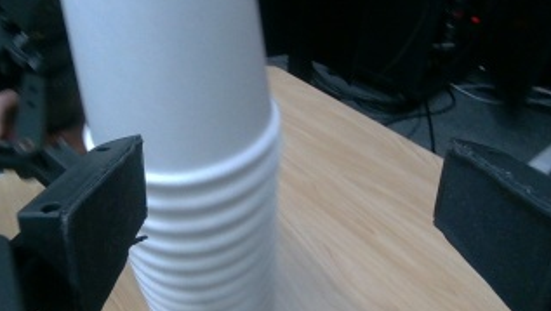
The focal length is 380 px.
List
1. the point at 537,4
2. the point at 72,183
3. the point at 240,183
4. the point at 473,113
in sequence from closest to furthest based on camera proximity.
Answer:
1. the point at 72,183
2. the point at 240,183
3. the point at 537,4
4. the point at 473,113

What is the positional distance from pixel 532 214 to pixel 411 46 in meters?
1.602

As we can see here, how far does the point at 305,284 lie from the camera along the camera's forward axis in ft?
1.289

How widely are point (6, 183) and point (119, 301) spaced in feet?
0.839

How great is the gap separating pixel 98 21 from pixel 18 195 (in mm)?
446

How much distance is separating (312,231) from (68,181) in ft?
1.292

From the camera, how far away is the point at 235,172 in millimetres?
155

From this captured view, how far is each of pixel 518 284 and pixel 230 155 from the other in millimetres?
104

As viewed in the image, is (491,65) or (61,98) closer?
(61,98)

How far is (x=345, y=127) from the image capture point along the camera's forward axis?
0.614 metres

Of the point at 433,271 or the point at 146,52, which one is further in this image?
the point at 433,271

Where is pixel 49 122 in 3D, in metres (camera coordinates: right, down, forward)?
(-0.103, -0.015, 0.164)

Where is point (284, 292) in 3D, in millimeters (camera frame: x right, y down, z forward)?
(8, 137, 383)

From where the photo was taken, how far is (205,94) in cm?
13.6

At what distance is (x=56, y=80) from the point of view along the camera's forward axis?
18.0 cm

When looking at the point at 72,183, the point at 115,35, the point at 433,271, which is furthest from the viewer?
the point at 433,271

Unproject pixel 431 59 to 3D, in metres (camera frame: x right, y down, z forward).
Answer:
(0.725, -0.446, 1.784)

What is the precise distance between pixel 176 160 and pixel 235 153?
0.024 m

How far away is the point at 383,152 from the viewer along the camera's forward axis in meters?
0.570

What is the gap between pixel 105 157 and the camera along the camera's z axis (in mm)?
78

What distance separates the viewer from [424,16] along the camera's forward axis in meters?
1.420

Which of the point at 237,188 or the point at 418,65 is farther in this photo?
the point at 418,65

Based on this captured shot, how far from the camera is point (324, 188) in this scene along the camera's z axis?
502 mm
